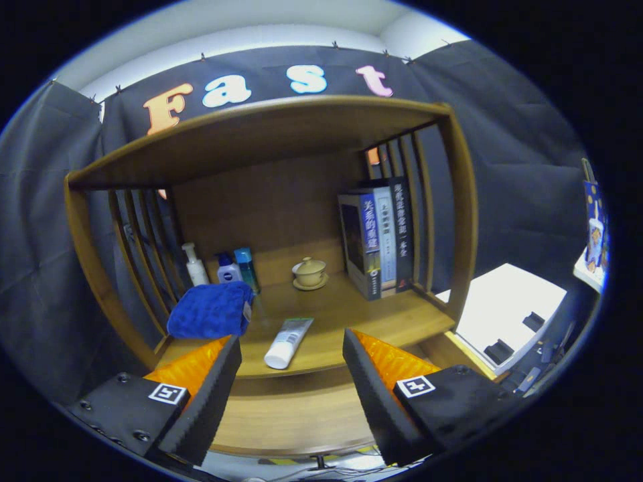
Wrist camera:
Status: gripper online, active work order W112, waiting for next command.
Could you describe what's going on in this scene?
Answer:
A gripper with orange fingers is open in front of a wooden shelf holding bottles, a blue cloth, a white tube, a lidded cup and some upright books. Dark fabric hangs around the shelf, and colourful letters spelling "Fast" are fixed above it. A white box-like object sits off to the right.
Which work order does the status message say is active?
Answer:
The active work order is W112.
Need depth of the wooden cabinet seen at (461, 201) from the camera. Tell me briefly.
Answer:
Close to 27.2 centimeters.
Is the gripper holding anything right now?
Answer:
No, its fingers are open and nothing is held between them.
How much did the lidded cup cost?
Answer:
Can't tell from the photo.
Depth ordering question: pixel (395, 224) in front of the blue-and-white bottle seen at (228, 268) relative to the camera?
Answer:
yes
